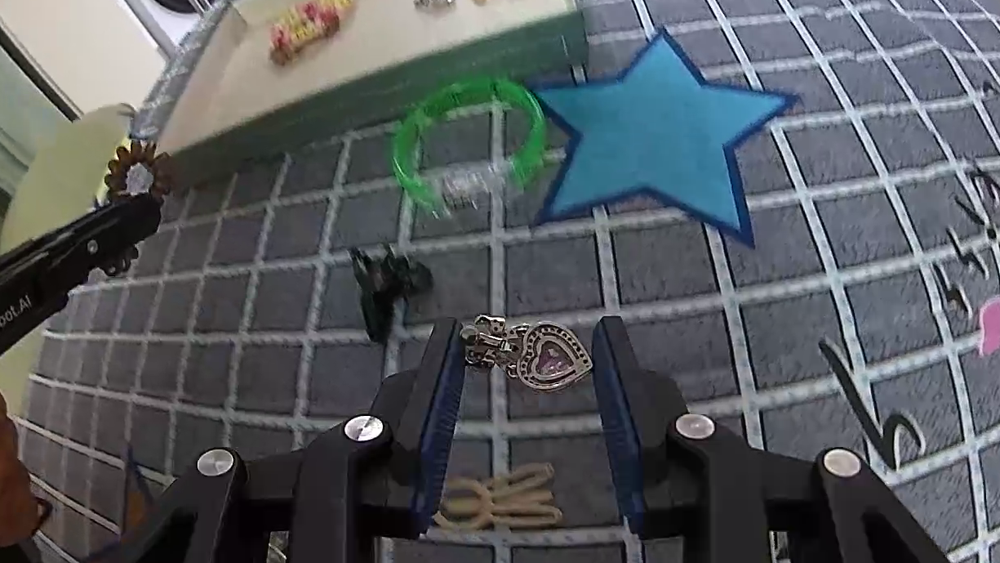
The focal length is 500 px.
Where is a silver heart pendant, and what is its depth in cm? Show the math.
Pixel: (552, 357)
Opposite edges: (521, 383), (529, 323)
Span in the image = sqrt((529 - 521)^2 + (383 - 323)^2) = 61 px
True span ≈ 1.6 cm
Depth = focal length * true span / span in the image = 500 * 1.6 / 61 = 13.1 cm
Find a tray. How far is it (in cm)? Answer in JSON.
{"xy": [393, 83], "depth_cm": 24.7}
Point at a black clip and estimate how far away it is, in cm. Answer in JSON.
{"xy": [386, 283], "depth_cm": 19.2}
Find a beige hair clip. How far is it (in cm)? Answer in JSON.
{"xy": [495, 500], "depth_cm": 14.9}
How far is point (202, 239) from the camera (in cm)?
25.7
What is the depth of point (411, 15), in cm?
32.3
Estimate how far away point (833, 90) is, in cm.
21.0
